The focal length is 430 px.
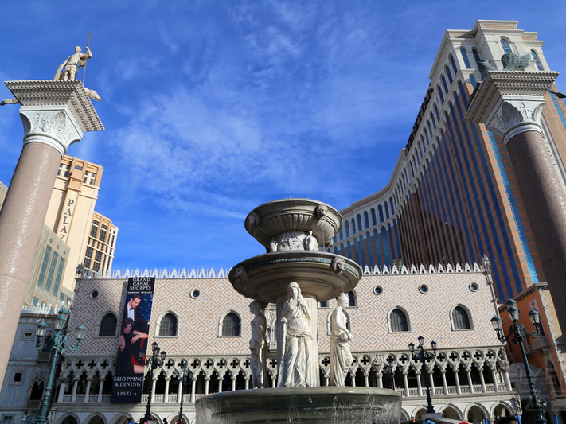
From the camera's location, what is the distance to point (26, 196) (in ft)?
42.3

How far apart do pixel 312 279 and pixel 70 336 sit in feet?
75.3

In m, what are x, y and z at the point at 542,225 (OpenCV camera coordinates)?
(7.20, 0.38, 11.63)

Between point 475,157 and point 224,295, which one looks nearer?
point 224,295

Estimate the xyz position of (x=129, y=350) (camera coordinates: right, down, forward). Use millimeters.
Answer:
(-8931, 8071, 24951)

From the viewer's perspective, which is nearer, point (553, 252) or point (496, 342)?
point (553, 252)

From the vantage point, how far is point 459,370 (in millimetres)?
25936

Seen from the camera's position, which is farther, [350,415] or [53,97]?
[53,97]

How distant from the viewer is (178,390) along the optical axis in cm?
2567

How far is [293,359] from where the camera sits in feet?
24.8

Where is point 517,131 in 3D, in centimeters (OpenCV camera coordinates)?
(738, -252, 1319)

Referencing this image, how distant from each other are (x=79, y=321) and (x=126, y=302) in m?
3.11

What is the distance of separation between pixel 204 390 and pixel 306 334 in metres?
20.2

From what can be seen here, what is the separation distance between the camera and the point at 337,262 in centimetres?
822

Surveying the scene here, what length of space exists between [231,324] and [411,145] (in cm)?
4825

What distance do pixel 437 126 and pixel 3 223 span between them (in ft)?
170

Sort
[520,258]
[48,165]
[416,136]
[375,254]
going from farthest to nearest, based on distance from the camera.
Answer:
[375,254] > [416,136] > [520,258] > [48,165]

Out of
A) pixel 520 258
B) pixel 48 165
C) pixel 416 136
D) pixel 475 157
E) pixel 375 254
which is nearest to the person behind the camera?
pixel 48 165

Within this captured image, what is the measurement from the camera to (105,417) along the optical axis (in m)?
24.2

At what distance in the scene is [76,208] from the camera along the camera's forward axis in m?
59.9

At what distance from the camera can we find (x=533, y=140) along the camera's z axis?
12865 millimetres

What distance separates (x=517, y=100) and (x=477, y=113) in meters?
1.52

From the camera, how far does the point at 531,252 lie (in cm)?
3520
